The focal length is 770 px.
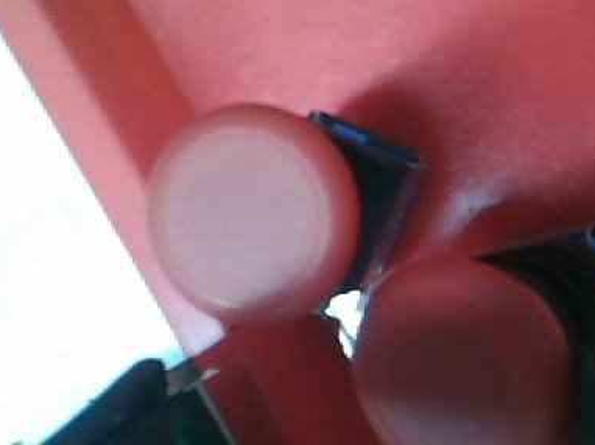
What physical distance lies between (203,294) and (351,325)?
2.70 inches

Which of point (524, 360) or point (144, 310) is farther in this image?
point (144, 310)

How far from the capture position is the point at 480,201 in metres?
0.19

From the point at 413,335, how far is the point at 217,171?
4.2 cm

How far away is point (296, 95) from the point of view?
205mm

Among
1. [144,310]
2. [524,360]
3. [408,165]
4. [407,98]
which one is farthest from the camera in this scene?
[144,310]

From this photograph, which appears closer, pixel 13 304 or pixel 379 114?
pixel 379 114

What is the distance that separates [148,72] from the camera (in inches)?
8.10

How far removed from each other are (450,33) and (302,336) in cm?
8.6

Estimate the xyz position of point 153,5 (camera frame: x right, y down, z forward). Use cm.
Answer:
(-3.9, -6.0, 21.5)

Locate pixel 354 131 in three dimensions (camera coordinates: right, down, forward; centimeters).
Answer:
(1.3, -2.1, 17.2)

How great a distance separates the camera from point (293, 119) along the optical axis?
0.13 meters

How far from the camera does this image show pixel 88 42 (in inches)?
7.72

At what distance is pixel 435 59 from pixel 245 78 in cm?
5.2

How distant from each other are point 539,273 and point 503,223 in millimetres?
54

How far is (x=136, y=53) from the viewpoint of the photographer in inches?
8.12

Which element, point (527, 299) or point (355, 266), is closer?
point (527, 299)

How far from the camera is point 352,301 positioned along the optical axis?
183 mm

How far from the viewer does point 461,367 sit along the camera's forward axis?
11.3 cm

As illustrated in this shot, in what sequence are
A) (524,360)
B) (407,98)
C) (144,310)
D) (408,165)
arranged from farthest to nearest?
1. (144,310)
2. (407,98)
3. (408,165)
4. (524,360)

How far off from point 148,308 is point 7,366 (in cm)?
5.0

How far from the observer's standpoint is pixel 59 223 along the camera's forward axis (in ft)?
0.76

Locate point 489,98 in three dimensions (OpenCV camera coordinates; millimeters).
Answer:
(48, -31, 189)
